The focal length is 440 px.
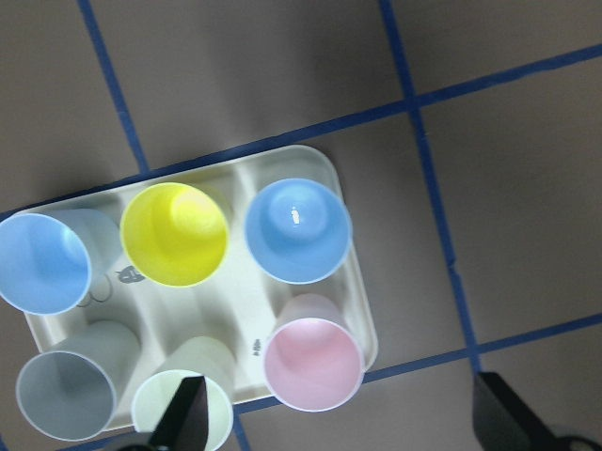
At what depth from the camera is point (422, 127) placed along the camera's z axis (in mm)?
360

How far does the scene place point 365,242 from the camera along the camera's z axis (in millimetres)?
375

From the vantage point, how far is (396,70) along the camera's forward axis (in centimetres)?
35.4

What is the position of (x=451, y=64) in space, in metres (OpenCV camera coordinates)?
(0.120, -0.132, 0.353)

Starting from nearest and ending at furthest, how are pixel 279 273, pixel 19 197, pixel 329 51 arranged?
pixel 279 273
pixel 329 51
pixel 19 197

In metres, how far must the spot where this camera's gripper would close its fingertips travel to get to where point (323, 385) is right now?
0.177

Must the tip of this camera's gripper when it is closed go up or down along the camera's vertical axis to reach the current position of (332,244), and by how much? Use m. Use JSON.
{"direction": "up", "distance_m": 0.044}

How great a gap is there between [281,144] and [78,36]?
0.186 meters

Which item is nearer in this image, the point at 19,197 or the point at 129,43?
the point at 129,43

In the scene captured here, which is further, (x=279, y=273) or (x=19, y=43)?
(x=19, y=43)

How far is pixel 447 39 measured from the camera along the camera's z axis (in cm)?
35.0

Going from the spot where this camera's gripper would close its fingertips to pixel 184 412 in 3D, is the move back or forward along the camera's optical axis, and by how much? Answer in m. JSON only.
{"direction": "back", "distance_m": 0.038}

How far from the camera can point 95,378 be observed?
0.361 metres

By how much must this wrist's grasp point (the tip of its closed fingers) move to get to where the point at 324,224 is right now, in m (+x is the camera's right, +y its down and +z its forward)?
(0.005, -0.060, 0.190)

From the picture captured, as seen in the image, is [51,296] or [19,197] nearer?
[51,296]

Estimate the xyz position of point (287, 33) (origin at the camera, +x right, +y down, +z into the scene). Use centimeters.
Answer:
(-1.3, -15.6, 35.0)

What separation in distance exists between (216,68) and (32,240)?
19.7 centimetres

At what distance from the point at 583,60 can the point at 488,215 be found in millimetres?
144

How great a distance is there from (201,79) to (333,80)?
0.108 metres

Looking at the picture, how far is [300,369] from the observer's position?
0.340 metres

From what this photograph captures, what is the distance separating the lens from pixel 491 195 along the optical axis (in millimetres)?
372

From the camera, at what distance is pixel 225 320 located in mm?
388

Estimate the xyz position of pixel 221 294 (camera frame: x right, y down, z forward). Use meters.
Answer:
(-0.072, 0.059, 0.385)

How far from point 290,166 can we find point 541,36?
0.745 ft

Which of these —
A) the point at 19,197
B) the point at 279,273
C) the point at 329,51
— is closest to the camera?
the point at 279,273

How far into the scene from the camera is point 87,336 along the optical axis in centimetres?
36.0

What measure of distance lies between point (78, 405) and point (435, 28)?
41.4 centimetres
